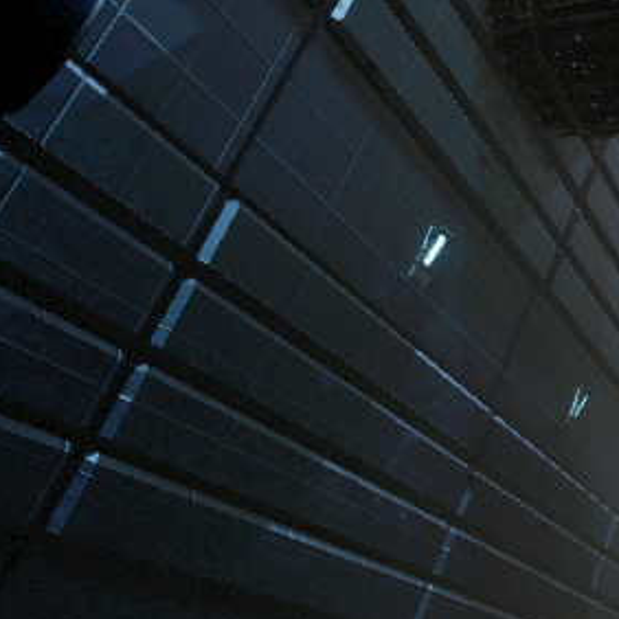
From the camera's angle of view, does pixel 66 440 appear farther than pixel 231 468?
No

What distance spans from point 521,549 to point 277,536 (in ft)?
19.2

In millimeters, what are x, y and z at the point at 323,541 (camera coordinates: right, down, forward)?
(227, 2960, 8909)

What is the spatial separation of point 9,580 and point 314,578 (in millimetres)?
3563

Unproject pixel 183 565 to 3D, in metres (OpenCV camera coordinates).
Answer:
(-1.25, 2.65, 7.44)

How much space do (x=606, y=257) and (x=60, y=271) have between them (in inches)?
403

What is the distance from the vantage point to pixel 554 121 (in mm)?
10588

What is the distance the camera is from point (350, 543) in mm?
9135

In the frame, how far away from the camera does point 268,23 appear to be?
7.66 metres

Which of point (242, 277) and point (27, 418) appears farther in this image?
point (242, 277)

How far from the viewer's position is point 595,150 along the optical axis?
40.7 ft

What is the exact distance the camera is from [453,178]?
9.75 m

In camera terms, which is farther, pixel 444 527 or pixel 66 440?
pixel 444 527

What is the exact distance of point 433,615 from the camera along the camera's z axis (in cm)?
1046

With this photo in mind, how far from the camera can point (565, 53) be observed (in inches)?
368

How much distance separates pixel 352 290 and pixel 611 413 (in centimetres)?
835

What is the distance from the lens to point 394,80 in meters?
8.64

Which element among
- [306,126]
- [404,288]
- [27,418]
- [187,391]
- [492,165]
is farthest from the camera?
[492,165]

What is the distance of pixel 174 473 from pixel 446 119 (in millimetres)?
5666

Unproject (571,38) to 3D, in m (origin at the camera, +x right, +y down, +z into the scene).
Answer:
(3.46, -3.54, 8.90)

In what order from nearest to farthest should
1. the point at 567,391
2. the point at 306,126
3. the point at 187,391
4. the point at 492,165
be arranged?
1. the point at 187,391
2. the point at 306,126
3. the point at 492,165
4. the point at 567,391

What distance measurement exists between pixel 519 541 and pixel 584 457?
2.87 meters

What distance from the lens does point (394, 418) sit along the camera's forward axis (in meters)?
9.38
